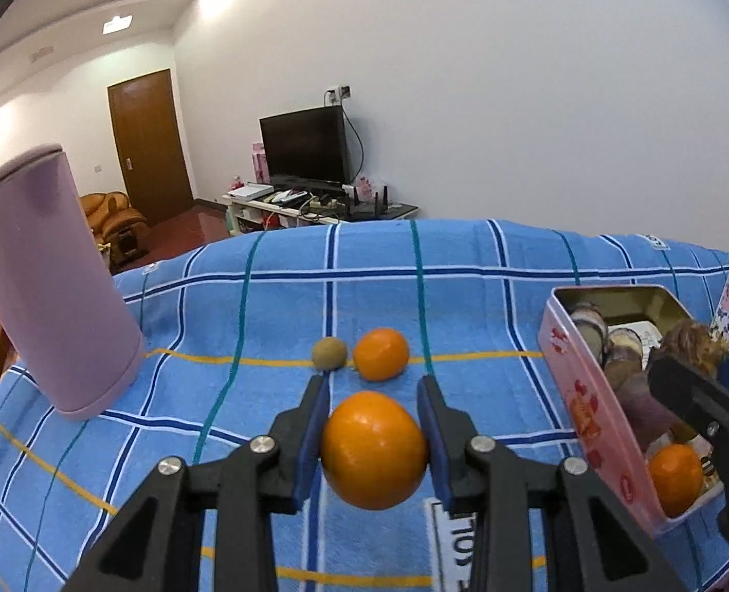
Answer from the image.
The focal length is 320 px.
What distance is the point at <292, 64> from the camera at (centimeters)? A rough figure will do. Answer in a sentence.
The point at <292, 64> is at a depth of 162 centimeters.

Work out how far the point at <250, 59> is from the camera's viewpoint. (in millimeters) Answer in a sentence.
The point at <250, 59> appears at a camera distance of 1839 millimeters.

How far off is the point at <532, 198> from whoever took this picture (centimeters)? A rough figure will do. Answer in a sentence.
The point at <532, 198> lies at roughly 113 centimeters from the camera.

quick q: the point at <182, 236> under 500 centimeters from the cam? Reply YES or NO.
YES.

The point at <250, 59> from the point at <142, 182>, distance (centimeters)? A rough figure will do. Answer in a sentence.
The distance of the point at <250, 59> from the point at <142, 182> is about 234 centimeters.

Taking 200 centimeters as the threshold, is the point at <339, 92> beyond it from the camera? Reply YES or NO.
NO.

